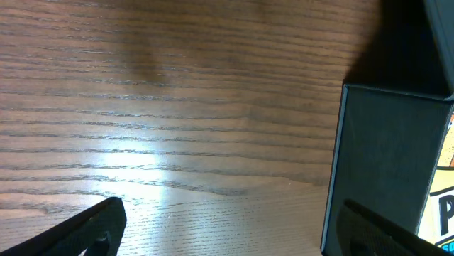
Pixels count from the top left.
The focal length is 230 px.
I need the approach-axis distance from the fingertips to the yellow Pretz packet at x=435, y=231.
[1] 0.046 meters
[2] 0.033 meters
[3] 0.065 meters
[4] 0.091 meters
[2]
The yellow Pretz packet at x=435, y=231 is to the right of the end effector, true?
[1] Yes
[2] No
[1]
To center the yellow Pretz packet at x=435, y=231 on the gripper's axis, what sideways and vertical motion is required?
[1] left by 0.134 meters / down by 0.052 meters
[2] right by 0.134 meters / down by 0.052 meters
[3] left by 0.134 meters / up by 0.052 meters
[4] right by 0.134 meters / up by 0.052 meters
[2]
